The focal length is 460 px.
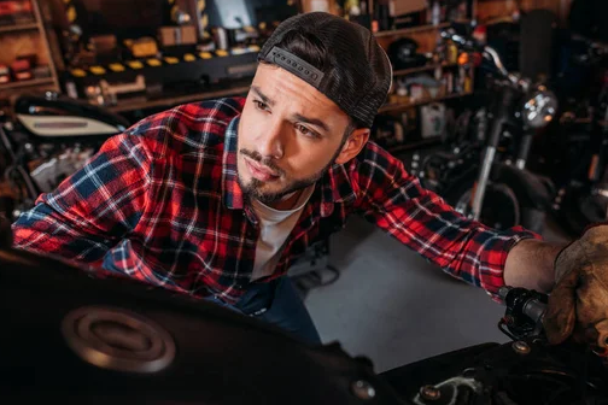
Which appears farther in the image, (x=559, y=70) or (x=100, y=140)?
(x=559, y=70)

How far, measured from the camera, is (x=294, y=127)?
39.4 inches

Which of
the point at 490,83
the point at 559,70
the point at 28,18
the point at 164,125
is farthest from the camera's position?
the point at 559,70

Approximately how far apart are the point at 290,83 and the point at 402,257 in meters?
2.10

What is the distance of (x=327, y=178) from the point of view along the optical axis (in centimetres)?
127

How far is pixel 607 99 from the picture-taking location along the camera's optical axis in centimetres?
295

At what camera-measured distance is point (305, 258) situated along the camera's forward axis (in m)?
2.61

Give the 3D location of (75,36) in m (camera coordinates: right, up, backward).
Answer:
(-1.76, 1.27, -3.48)

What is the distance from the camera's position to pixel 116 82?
3.64m

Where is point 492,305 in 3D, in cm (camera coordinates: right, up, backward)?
(97, -53, -236)

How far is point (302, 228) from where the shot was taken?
1.31 m

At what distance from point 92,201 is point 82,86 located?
3.04m

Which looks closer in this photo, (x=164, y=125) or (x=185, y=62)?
(x=164, y=125)

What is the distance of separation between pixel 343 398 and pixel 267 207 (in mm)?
780

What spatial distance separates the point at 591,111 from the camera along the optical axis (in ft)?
9.93

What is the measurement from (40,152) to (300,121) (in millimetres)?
2338

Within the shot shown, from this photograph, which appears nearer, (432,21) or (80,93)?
(80,93)

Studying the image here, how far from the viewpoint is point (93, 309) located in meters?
0.38

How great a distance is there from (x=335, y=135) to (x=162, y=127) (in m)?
0.41

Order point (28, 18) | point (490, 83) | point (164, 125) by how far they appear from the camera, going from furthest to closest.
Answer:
point (28, 18), point (490, 83), point (164, 125)

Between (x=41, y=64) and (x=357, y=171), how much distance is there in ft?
10.8

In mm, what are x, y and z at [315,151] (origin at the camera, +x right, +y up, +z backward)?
(26, 116, -1036)

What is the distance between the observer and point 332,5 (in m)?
4.25
